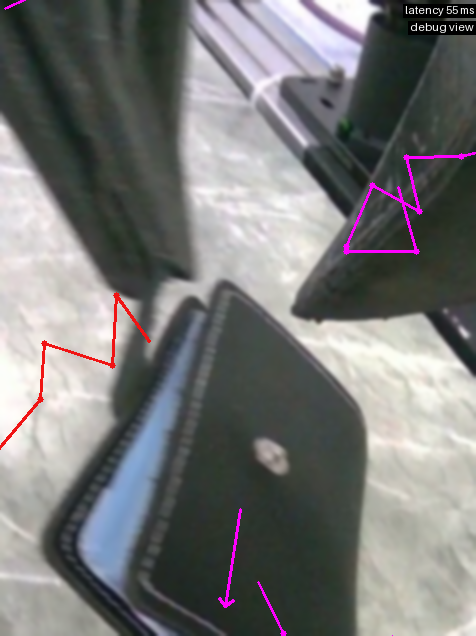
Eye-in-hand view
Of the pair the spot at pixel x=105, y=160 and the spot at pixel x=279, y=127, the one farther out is the spot at pixel x=279, y=127.
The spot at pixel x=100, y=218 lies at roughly 14.9 cm from the camera.
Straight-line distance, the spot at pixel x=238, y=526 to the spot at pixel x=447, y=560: 8.3 cm.
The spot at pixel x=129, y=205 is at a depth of 14.9 cm.
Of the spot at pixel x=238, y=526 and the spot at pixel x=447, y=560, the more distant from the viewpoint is the spot at pixel x=447, y=560.
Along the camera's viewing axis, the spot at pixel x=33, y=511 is 21.3 cm out.
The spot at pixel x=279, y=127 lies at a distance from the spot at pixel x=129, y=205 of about 33.6 cm.
